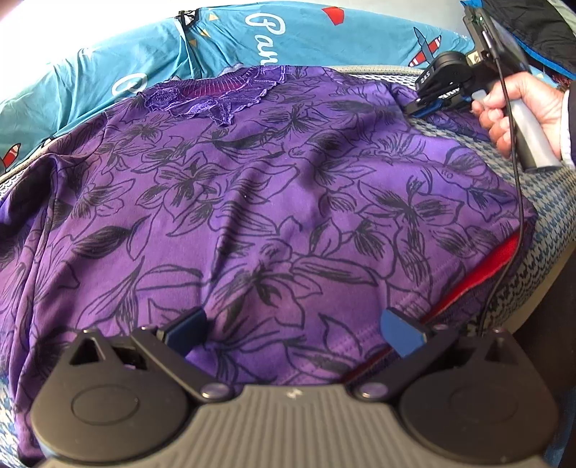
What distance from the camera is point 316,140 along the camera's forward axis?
25.8 cm

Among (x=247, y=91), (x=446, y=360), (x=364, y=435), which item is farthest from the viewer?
(x=247, y=91)

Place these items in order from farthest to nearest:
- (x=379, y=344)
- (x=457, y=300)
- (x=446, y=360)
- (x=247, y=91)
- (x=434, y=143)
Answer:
(x=247, y=91) → (x=434, y=143) → (x=457, y=300) → (x=379, y=344) → (x=446, y=360)

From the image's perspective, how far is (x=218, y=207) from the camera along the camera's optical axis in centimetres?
20.7

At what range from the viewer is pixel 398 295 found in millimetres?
156

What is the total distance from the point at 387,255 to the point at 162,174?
0.21m

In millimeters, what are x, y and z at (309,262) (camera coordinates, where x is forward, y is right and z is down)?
(170, 10, 8)

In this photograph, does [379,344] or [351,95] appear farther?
[351,95]

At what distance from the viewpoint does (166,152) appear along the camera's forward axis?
256 millimetres

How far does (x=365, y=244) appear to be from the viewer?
7.05 inches

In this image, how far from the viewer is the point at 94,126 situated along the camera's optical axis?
0.999 feet

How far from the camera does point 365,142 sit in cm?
27.5

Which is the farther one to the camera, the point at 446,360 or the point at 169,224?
the point at 169,224

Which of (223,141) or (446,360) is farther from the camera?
(223,141)

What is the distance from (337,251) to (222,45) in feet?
1.60

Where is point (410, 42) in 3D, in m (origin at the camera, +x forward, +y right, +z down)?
(0.524, 0.320, -0.567)

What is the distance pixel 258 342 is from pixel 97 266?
13.8 centimetres

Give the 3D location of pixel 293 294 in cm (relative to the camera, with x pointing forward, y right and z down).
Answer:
(15.6, -0.1, 2.7)

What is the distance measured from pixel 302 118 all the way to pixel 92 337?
305mm

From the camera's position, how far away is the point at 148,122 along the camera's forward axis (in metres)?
0.31

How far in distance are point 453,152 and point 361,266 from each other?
180 mm

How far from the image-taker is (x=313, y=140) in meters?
0.26

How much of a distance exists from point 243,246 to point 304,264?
0.141 feet
